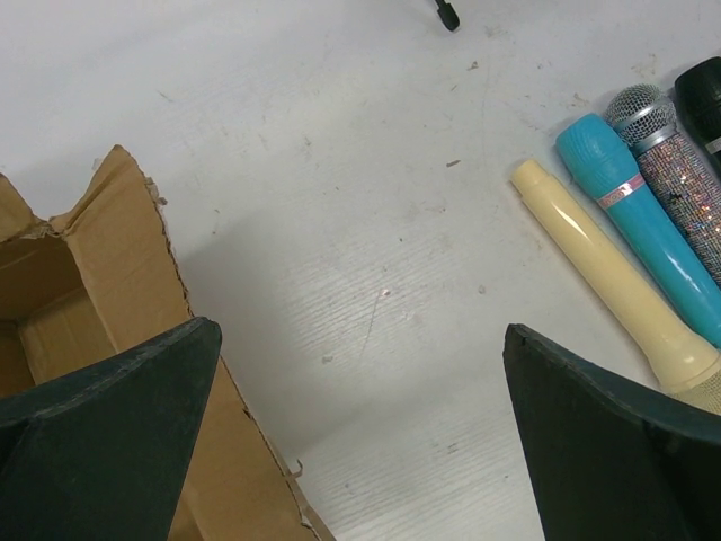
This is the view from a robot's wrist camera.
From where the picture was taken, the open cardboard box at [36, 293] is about 0.36m away.
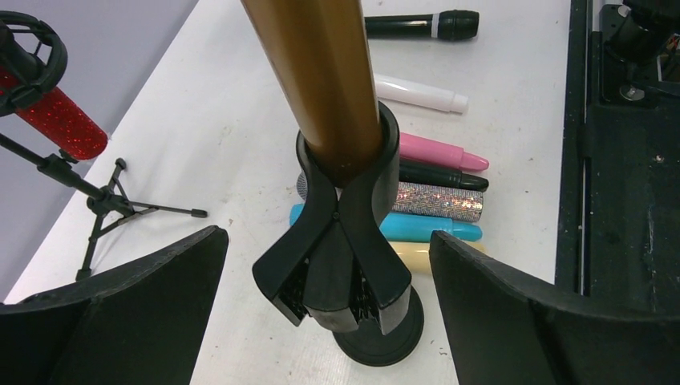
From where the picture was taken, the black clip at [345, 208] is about 0.13m away.
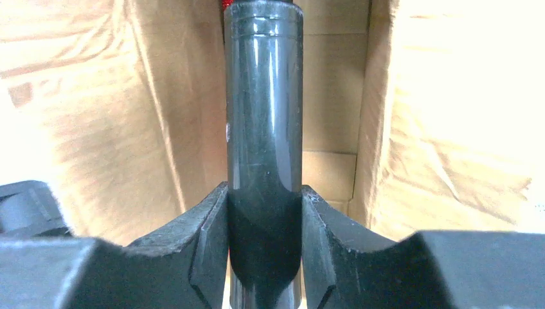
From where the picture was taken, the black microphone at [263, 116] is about 0.11m away.
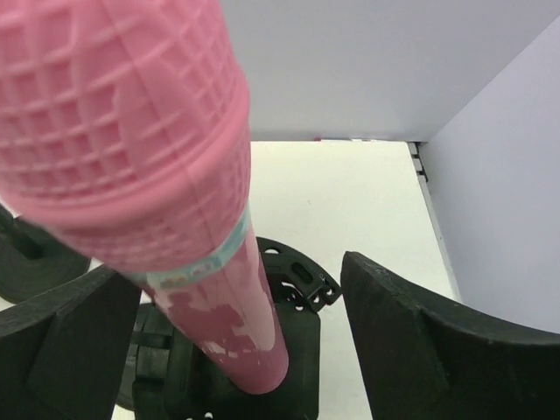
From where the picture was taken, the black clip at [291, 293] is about 0.18m away.
